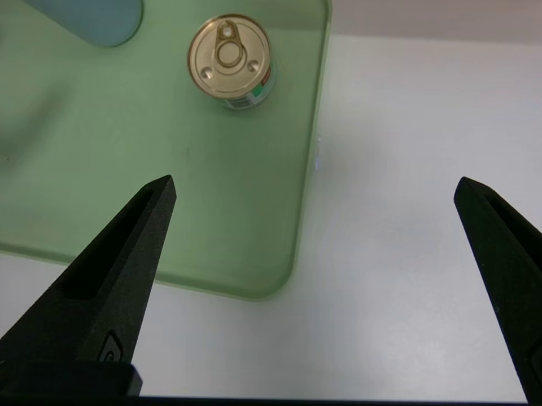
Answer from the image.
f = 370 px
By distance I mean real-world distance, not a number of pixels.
What's the spatial distance between point <94, 217> and point <44, 272>? About 72 mm
What's the spatial distance between point <260, 236> and point <123, 41>? About 218 mm
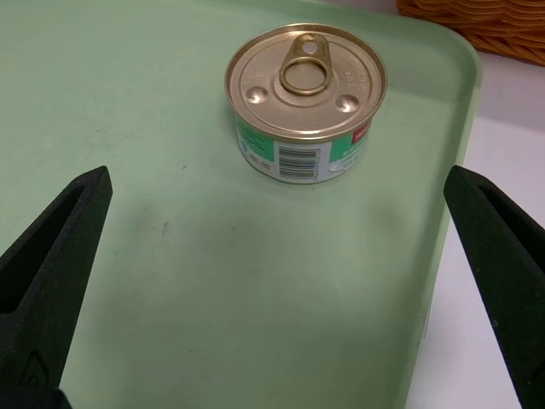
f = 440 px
What's the spatial distance between point <119, 43> and point <239, 125>? About 123 mm
What's the spatial distance between point <455, 399> and point <369, 369>? About 30 mm
